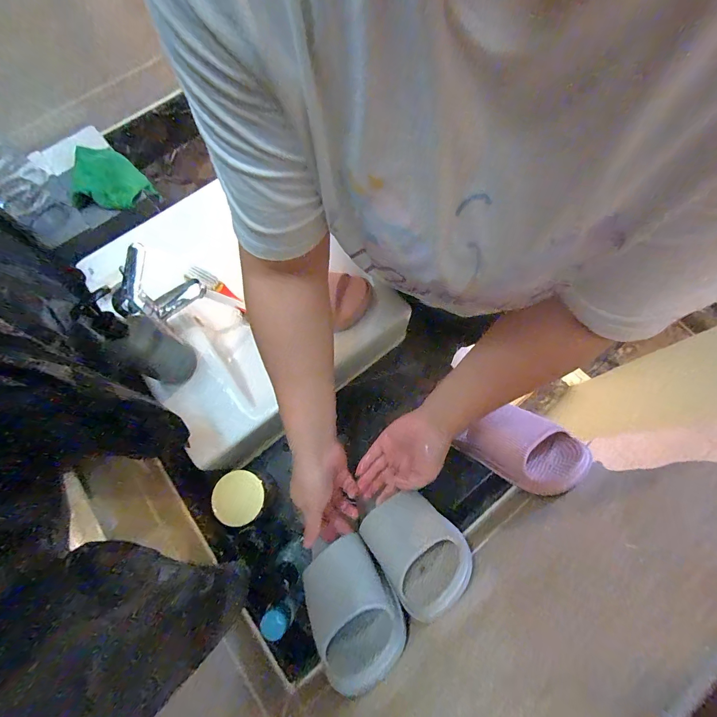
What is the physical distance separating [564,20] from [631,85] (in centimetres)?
4.3

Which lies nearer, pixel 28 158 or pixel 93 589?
pixel 93 589

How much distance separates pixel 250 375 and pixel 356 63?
20.40 inches

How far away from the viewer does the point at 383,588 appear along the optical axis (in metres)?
0.40

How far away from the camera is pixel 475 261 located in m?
0.27

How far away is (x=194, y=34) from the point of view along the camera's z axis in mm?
186

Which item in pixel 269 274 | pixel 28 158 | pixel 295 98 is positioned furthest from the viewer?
pixel 28 158

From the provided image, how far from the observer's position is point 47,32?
1.958ft

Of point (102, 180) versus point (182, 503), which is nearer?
point (182, 503)

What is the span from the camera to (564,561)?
12.83 inches

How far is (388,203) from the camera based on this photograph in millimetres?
259

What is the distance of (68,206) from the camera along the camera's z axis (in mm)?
703

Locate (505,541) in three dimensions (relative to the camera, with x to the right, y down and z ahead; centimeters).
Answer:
(17.8, 22.2, 41.4)

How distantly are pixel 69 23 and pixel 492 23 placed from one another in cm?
88.7

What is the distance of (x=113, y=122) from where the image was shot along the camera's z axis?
30.87 inches

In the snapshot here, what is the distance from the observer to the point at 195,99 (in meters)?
0.23

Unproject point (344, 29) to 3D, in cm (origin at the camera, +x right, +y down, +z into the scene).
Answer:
(-0.7, -17.1, 17.7)

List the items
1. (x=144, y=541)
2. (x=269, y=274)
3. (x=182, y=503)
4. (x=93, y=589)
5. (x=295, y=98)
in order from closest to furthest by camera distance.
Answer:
1. (x=295, y=98)
2. (x=269, y=274)
3. (x=93, y=589)
4. (x=144, y=541)
5. (x=182, y=503)

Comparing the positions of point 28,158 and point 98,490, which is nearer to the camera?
point 98,490

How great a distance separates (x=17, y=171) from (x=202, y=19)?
0.81m

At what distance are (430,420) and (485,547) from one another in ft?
0.56

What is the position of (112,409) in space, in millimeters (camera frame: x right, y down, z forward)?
(-328, 68, 454)

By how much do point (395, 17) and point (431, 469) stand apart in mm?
423
